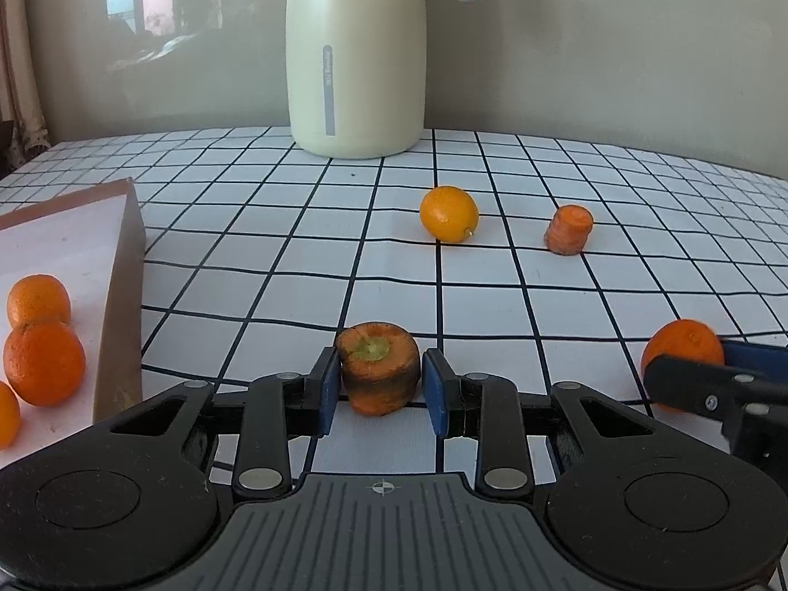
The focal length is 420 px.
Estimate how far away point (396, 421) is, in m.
0.152
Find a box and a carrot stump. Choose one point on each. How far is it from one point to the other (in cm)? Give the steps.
Box: at (124, 297), depth ≈ 16.7 cm
Carrot stump: at (378, 375), depth ≈ 13.7 cm
Gap in the image plane ≈ 12.1 cm
Depth gap = 16.7 − 13.7 = 3.0 cm
Straight-line distance = √(gap in the image plane² + depth gap²) = √(12.1² + 3.0²) = 12.5 cm
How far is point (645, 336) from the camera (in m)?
0.185
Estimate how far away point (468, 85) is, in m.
0.452
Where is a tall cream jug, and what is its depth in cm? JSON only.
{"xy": [356, 23], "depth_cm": 30.3}
